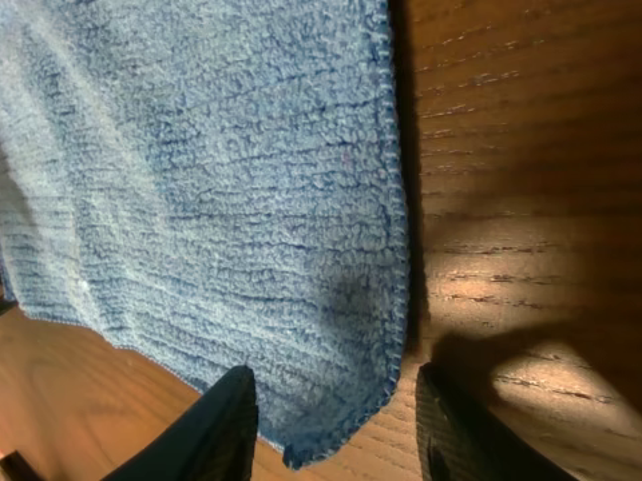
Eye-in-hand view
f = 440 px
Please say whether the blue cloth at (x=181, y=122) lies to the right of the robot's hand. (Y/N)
N
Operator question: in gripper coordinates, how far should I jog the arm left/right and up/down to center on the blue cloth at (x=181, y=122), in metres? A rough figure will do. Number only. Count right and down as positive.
[-0.04, -0.05]
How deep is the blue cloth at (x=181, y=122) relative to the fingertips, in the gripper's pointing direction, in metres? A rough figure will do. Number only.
0.05
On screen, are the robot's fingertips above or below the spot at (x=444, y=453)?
above
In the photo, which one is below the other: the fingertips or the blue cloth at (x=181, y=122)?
the fingertips
